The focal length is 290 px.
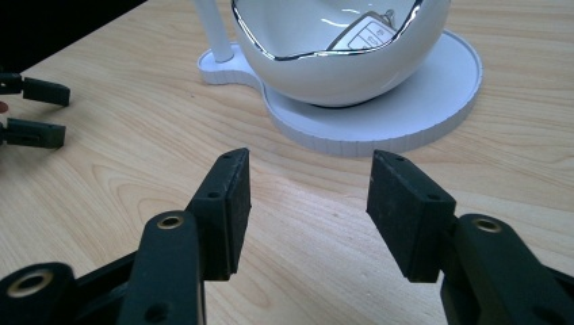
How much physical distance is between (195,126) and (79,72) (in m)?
0.255

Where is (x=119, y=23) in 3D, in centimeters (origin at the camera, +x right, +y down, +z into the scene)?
(-27.8, -23.4, 48.8)

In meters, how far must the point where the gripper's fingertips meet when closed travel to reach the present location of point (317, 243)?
0.064

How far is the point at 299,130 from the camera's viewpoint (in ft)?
0.674

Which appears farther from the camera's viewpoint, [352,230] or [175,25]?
[175,25]

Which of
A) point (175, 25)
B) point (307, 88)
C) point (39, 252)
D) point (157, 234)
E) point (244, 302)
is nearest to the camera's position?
point (157, 234)

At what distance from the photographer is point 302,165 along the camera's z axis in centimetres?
20.3

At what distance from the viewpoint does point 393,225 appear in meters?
0.089

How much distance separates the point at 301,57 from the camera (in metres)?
0.160

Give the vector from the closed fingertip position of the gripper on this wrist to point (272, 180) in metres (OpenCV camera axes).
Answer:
(-0.018, 0.004, 0.088)

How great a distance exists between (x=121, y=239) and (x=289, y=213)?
11.5 centimetres

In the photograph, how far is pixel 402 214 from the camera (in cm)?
8.3

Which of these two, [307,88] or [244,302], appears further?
[307,88]

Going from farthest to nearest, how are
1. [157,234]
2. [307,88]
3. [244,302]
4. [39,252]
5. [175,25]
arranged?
1. [175,25]
2. [39,252]
3. [307,88]
4. [244,302]
5. [157,234]

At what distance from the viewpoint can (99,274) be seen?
6.5 centimetres

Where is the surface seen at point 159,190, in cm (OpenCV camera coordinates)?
(-9.4, 2.0, 21.6)

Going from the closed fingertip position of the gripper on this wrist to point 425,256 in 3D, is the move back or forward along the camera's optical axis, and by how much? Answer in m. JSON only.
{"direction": "back", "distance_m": 0.034}

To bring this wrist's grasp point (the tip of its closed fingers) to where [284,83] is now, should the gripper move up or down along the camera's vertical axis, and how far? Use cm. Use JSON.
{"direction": "up", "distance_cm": 5.7}

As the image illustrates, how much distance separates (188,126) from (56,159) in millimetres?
132

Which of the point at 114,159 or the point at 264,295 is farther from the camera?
the point at 114,159

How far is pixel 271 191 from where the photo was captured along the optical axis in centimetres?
19.4

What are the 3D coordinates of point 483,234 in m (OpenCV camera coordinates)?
(0.044, 0.016, 0.065)

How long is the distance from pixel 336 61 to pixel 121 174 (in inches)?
7.53

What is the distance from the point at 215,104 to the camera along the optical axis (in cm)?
27.3

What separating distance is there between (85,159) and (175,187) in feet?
0.366

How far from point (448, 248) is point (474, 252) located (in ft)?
0.038

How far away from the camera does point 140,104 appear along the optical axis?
0.995ft
